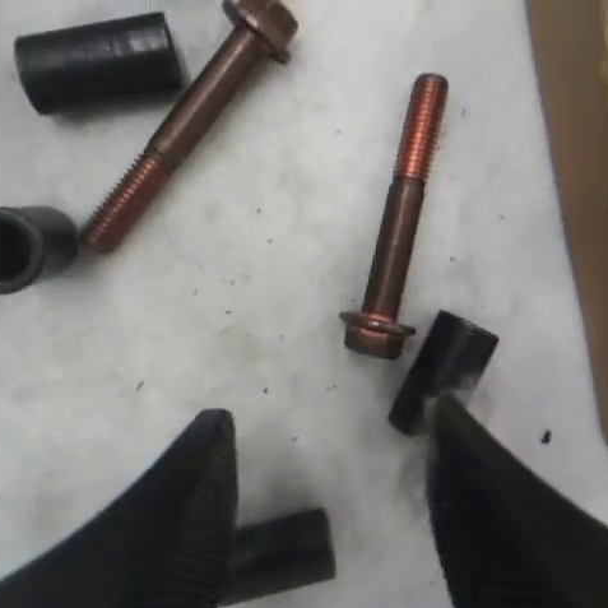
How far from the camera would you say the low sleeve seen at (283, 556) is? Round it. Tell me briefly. 7 inches, roughly.
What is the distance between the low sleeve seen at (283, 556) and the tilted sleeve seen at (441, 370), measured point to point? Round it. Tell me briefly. Roughly 3 inches.
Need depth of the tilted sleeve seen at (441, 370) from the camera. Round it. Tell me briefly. About 7 inches from the camera.
